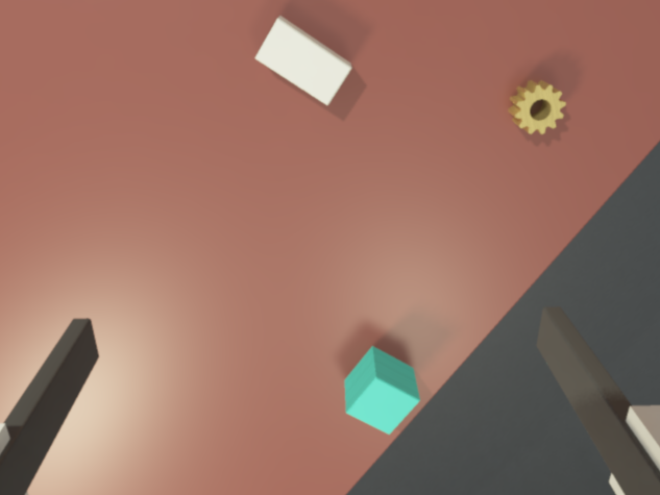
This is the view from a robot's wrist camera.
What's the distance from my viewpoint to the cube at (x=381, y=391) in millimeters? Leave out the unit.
500
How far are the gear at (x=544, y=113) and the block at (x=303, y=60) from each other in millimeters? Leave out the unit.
182
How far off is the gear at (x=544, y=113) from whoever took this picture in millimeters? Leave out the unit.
431
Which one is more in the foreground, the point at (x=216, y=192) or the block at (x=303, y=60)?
block at (x=303, y=60)
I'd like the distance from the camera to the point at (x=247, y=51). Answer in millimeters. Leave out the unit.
421
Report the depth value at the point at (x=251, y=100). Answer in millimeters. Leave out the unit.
437
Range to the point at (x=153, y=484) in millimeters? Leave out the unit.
612
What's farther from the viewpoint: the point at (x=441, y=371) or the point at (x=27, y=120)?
point at (x=441, y=371)
